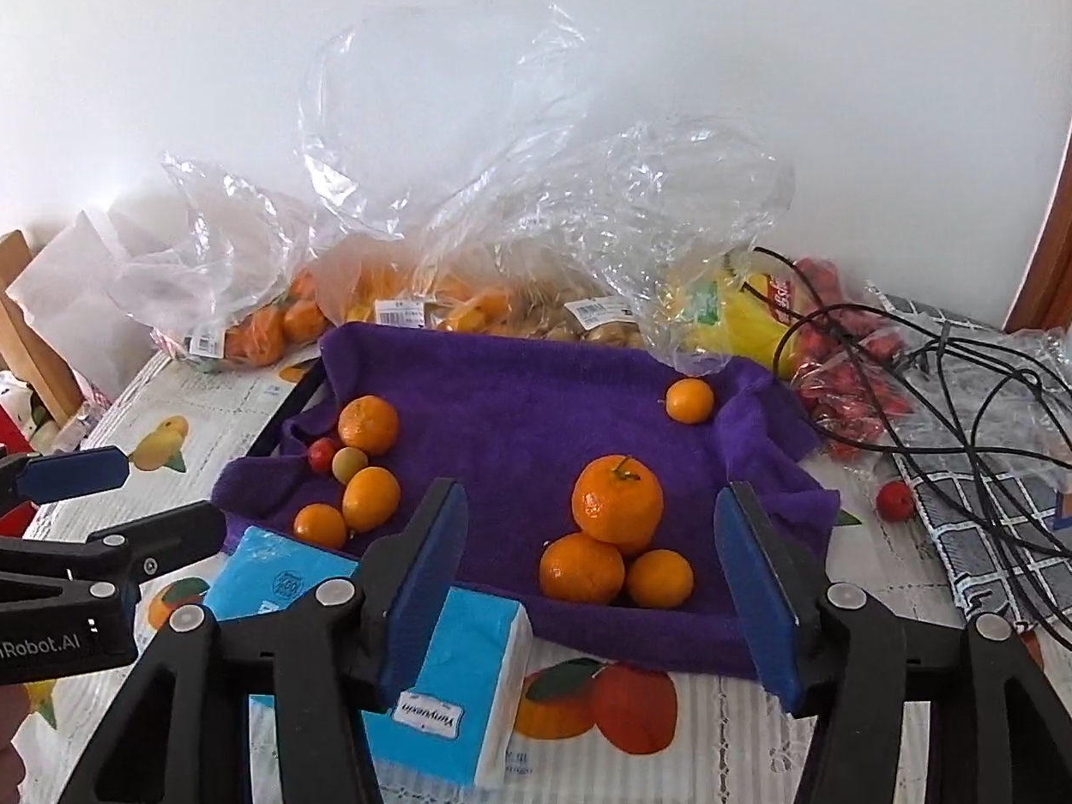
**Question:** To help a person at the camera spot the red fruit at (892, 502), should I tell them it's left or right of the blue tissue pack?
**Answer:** right

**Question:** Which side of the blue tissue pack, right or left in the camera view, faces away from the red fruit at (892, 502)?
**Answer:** left

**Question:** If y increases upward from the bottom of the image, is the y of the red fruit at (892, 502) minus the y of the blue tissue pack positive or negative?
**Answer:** positive

